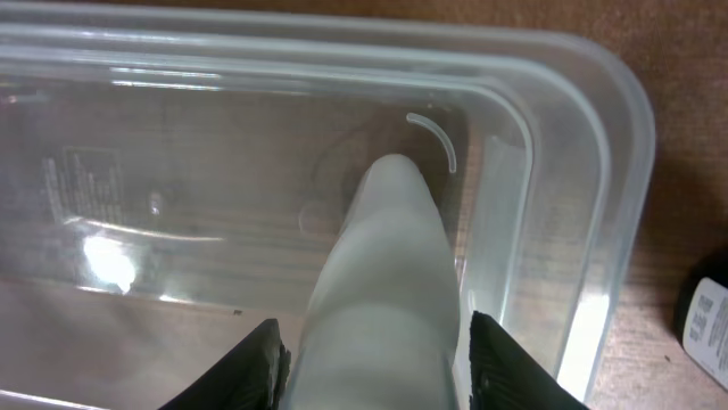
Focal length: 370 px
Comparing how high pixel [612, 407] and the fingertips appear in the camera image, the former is lower.
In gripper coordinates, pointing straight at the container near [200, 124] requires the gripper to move up.
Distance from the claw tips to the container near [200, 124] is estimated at 13 cm.
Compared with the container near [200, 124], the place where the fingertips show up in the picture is lower.
